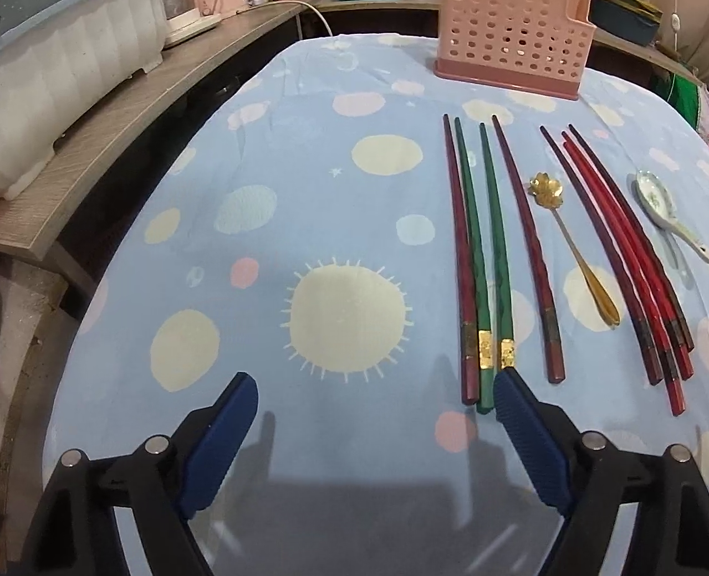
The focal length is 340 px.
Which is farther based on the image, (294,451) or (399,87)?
(399,87)

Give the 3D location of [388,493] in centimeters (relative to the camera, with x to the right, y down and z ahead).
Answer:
(1.3, 8.8, 12.6)

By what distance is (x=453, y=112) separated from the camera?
0.272 metres

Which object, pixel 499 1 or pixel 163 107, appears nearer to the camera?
pixel 499 1

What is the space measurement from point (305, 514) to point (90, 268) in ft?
1.137

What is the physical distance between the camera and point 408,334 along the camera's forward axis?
0.165m

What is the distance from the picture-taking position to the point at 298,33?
666 millimetres

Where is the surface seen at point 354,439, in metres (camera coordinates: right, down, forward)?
(-0.001, 0.067, 0.140)

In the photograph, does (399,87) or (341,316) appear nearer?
(341,316)

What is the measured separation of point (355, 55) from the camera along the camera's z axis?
1.217ft

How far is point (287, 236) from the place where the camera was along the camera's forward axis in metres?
0.206

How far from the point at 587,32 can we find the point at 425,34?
56.0 cm

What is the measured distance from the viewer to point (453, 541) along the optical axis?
11.0 cm

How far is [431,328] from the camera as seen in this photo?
0.166m

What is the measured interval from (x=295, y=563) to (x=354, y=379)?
0.306 feet

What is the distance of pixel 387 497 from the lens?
0.125m

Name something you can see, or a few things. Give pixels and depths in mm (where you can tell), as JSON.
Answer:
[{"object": "white ceramic spoon", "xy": [664, 207]}, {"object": "gold spoon", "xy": [575, 246], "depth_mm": 185}, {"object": "blue spotted tablecloth", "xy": [262, 229], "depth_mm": 211}, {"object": "pink perforated utensil holder", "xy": [513, 52], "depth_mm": 280}, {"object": "wooden counter", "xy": [96, 140], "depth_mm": 253}, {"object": "white dish rack", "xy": [40, 85]}]

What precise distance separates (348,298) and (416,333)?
0.130 feet
